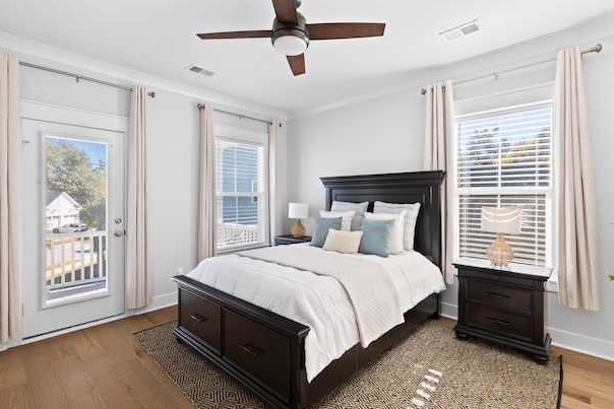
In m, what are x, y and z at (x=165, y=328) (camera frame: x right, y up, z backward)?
(-1.48, -1.29, -3.18)

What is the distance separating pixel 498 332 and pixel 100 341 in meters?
3.68

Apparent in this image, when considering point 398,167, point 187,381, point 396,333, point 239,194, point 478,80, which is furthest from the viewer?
point 239,194

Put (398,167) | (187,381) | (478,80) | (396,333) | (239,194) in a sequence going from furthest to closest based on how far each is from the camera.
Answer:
(239,194) → (398,167) → (478,80) → (396,333) → (187,381)

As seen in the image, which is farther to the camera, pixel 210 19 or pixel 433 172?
pixel 433 172

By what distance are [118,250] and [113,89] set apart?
1803 millimetres

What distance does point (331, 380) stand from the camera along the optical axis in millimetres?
2002

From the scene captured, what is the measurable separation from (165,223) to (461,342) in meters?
3.54

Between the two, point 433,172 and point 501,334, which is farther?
point 433,172

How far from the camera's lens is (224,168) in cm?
453

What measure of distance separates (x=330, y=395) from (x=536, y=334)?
5.83ft

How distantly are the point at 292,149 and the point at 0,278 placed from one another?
392 centimetres

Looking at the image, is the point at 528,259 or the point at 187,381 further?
the point at 528,259

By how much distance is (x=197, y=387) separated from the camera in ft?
7.15

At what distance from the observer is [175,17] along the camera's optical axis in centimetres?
248

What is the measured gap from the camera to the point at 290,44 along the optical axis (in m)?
2.00

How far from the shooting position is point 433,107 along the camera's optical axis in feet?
11.3

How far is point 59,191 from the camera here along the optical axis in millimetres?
3086

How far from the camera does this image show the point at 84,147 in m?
3.25

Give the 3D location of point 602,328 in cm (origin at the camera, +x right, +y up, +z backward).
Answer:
(253, -106, -257)

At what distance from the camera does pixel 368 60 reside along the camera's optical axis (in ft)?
10.6

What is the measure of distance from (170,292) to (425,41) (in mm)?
4036

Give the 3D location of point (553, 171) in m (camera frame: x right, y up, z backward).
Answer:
(2.30, 0.31, -2.81)
